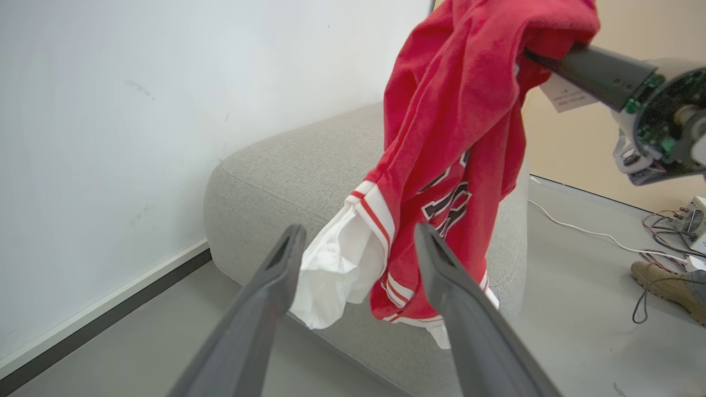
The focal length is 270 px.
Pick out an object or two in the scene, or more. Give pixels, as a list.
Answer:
- small white tag (562, 94)

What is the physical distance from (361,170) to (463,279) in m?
0.387

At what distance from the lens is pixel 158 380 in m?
0.461

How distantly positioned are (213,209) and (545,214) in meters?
1.276

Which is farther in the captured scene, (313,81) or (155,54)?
(313,81)

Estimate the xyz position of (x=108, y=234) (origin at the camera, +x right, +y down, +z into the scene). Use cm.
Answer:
(-44.8, 4.5, 47.1)

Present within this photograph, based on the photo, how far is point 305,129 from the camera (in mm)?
594

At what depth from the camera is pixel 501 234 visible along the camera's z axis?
37.4 centimetres

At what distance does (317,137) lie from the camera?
1.802ft

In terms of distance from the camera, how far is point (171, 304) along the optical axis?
58.8 cm

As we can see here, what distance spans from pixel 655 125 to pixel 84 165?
2.215 ft

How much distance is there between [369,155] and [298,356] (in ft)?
1.380

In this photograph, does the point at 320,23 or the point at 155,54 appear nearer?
the point at 155,54

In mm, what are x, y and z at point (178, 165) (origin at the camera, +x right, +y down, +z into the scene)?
(-362, -91, 543)

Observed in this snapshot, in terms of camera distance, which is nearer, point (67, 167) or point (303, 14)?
point (67, 167)

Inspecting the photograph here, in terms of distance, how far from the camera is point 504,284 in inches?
12.89

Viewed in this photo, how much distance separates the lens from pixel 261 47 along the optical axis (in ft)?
1.987

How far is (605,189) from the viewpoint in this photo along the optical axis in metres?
1.216
